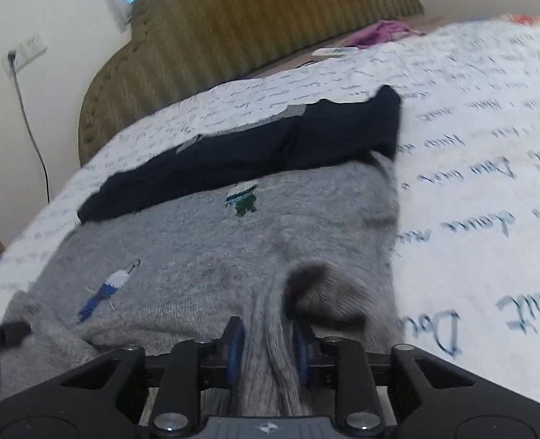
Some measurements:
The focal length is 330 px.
which is nearer, the point at 153,107 or the point at 219,314
Answer in JSON. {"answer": "point at 219,314"}
which is nearer, the point at 494,344 or the point at 10,237
Answer in JSON. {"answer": "point at 494,344"}
which is nearer, the point at 373,254 or the point at 320,283
Answer in JSON. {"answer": "point at 320,283"}
distance camera the point at 159,284
Report lengths in centimetres. Answer in JSON. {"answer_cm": 24.1}
Compute the norm of the vector from the point at 320,283 to the point at 494,344. Report lengths in centimetres. Answer in JSON. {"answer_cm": 9.2}
